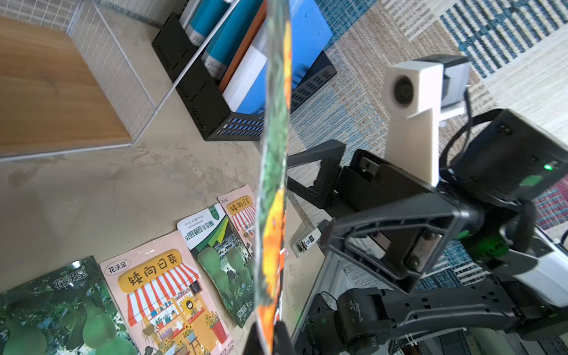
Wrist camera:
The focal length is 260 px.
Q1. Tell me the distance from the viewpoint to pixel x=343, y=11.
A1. approx. 65.5 cm

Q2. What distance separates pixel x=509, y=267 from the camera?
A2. approx. 24.9 cm

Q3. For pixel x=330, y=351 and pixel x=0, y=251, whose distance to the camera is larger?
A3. pixel x=330, y=351

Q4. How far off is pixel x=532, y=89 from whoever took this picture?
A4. approx. 55.0 cm

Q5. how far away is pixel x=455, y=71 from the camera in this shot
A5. approx. 18.0 cm

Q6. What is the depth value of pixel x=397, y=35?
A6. approx. 62.2 cm

